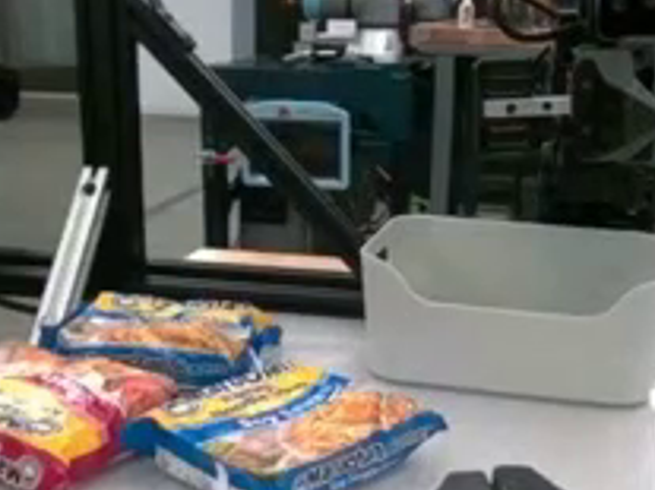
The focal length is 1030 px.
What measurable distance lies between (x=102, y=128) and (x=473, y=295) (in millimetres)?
298

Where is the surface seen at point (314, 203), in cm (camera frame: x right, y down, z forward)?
(-0.8, -2.9, 75.8)

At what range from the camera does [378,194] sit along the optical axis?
298.6 centimetres

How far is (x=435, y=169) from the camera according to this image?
116.50 inches

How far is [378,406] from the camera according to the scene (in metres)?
0.52

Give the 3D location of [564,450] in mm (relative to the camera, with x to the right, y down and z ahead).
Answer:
(130, 113, 546)

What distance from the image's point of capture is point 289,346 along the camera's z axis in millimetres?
705

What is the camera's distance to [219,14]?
14.641 feet

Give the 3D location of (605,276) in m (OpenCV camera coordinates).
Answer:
(0.192, 0.022, 0.695)

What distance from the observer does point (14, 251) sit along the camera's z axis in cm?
87.4

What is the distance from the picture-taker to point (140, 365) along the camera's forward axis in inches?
23.70

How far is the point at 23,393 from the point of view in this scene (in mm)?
524

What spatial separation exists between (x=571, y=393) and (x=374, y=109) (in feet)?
7.47

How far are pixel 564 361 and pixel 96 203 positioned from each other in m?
0.37

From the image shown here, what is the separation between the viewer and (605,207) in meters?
0.71

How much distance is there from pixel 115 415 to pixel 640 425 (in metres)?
0.30

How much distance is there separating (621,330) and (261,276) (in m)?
0.33
